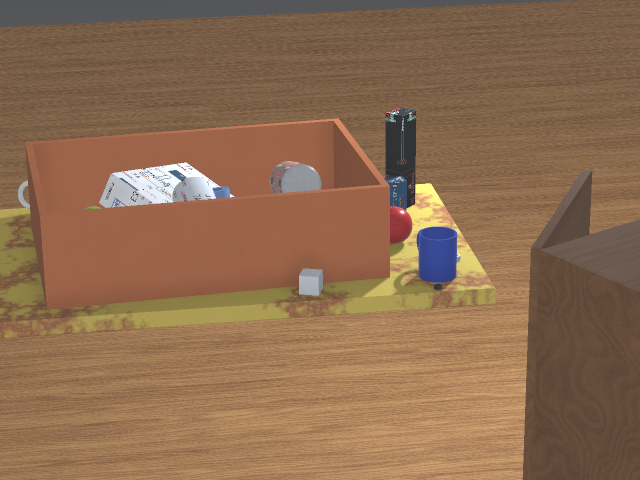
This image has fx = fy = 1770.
How far off is the box at (401, 148) from the can at (294, 178)? In m, please. 0.29
How far back from the lens is the can at (294, 178)? In m, please. 3.18
So how far away from us is point (381, 28) in this picture? In m, please. 7.60
What's the z-distance of the mug at (437, 254) from the camera? In m, please. 3.08
Point (281, 333) farther than the cube at (311, 281) by? In m, please. 1.64
Say how far point (416, 369) is from the cube at (311, 281). In m, please. 1.48
what is distance of the box at (401, 148) to the camera
In m, please. 3.39
